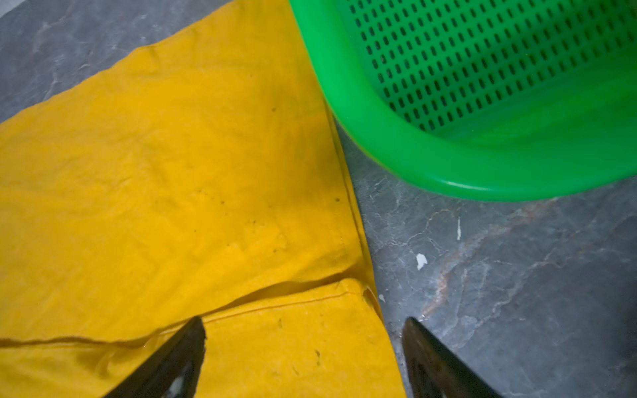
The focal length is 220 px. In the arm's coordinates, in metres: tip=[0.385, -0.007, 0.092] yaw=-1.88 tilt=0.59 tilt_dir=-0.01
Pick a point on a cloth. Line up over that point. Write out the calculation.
Cloth: pixel (177, 202)
Going straight down, the gripper lands at: (330, 279)
Gap right in the picture ≈ -0.137 m
Gap up in the picture ≈ 0.056 m
Picture right, in the arm's axes = (cos(yaw), sin(yaw)) = (cos(-1.88), sin(-1.88)) = (-0.304, -0.953)
Picture up, in the arm's axes = (-sin(yaw), cos(yaw)) = (0.953, -0.304)
Move = gap right · picture right + gap up · picture up = -0.137 · (-0.304, -0.953) + 0.056 · (0.953, -0.304) = (0.095, 0.114) m
Goal = tip + move = (0.385, -0.007) + (0.095, 0.114) = (0.480, 0.107) m
Length of the move = √(0.095² + 0.114²) = 0.148 m
Lined up before moving (within 0.02 m)? 0.148 ≥ 0.02, so no
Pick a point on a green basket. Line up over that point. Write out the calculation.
Green basket: pixel (483, 94)
Going straight down, the gripper lands at: (330, 279)
Gap right in the picture ≈ 0.108 m
Gap up in the picture ≈ 0.125 m
Picture right, in the arm's axes = (cos(yaw), sin(yaw)) = (cos(-1.88), sin(-1.88)) = (-0.304, -0.953)
Picture up, in the arm's axes = (-sin(yaw), cos(yaw)) = (0.953, -0.304)
Move = gap right · picture right + gap up · picture up = 0.108 · (-0.304, -0.953) + 0.125 · (0.953, -0.304) = (0.086, -0.141) m
Goal = tip + move = (0.385, -0.007) + (0.086, -0.141) = (0.471, -0.148) m
Length of the move = √(0.086² + (-0.141)²) = 0.165 m
Lined up before moving (within 0.02 m)? 0.165 ≥ 0.02, so no
